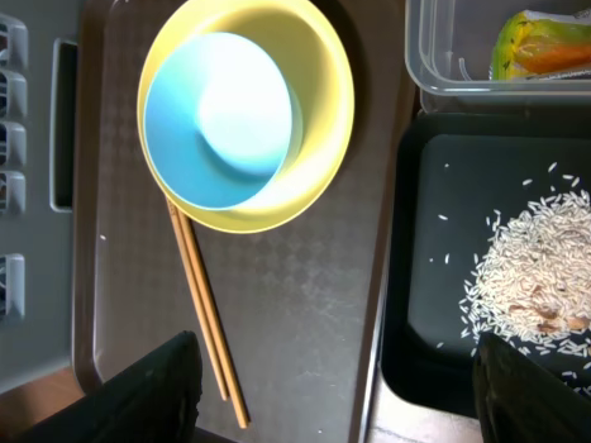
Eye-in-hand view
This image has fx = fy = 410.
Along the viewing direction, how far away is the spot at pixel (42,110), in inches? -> 14 in.
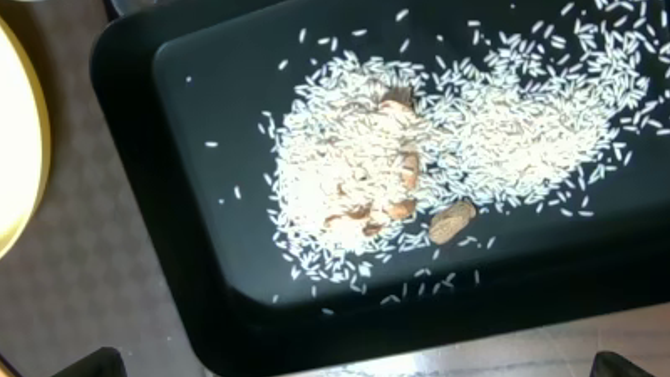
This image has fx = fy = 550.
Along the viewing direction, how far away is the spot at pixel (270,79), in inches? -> 11 in.
